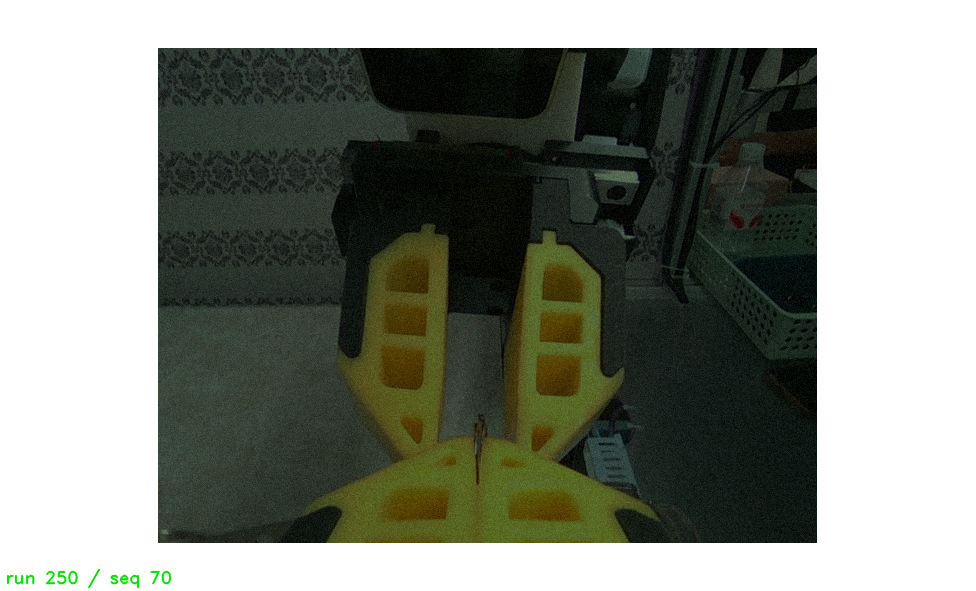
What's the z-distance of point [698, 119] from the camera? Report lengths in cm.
62.7
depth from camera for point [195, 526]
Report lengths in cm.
41.0
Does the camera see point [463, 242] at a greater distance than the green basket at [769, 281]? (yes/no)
No
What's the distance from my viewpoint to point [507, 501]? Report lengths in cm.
6.8
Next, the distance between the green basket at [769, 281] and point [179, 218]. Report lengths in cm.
96.6
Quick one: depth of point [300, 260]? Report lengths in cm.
76.0
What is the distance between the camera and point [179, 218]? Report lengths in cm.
71.8
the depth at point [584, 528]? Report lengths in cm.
6.0
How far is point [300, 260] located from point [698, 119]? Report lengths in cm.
66.3
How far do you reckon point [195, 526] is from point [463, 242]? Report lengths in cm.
44.8
